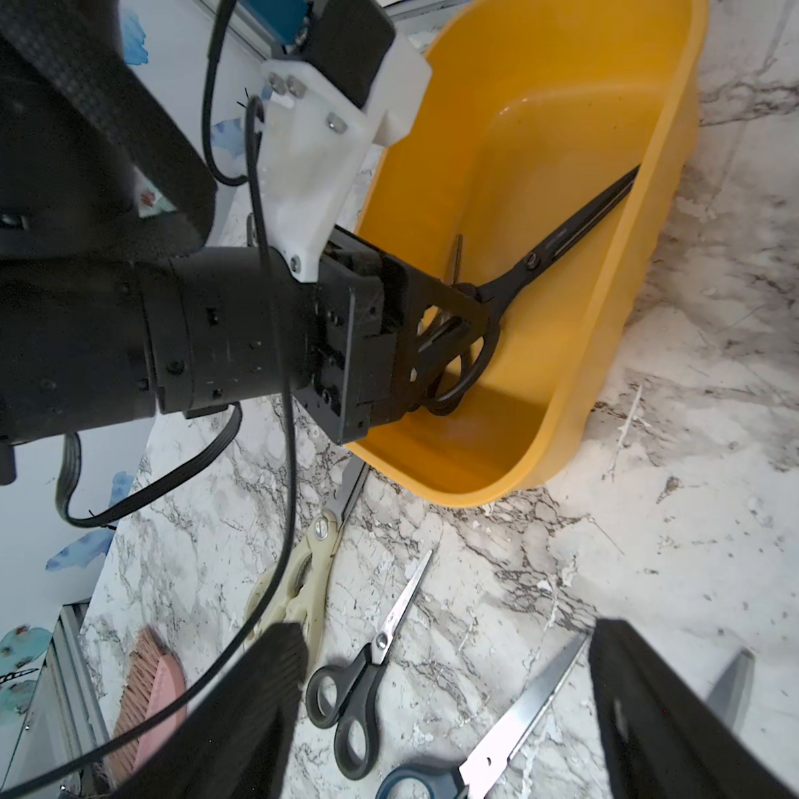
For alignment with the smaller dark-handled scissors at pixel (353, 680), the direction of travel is left.
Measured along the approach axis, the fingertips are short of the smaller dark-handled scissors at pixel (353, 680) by 4 inches.
